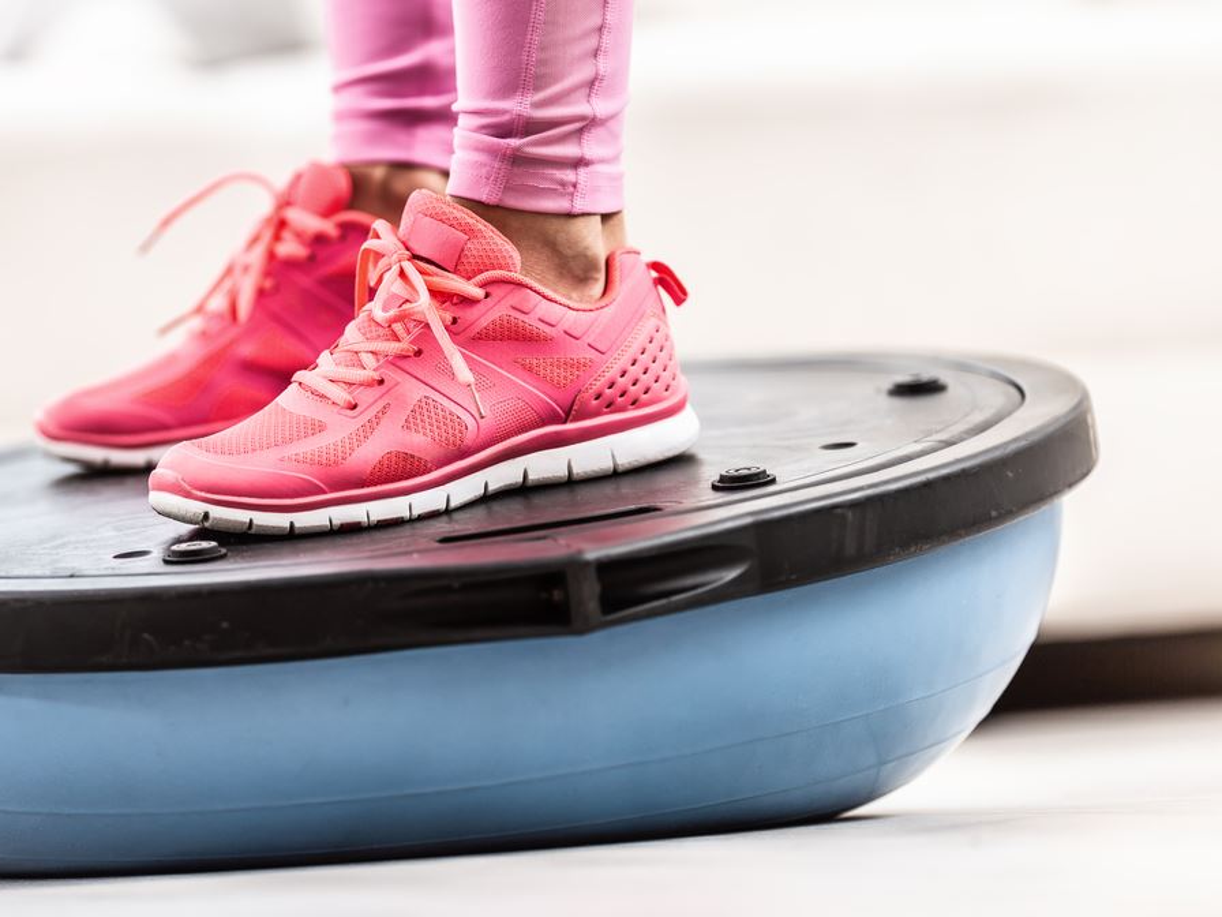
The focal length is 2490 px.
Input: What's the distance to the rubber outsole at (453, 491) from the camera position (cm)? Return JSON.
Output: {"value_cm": 116.1}
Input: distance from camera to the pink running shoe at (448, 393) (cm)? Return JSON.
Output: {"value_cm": 115.8}
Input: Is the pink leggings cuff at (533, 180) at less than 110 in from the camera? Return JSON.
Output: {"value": true}
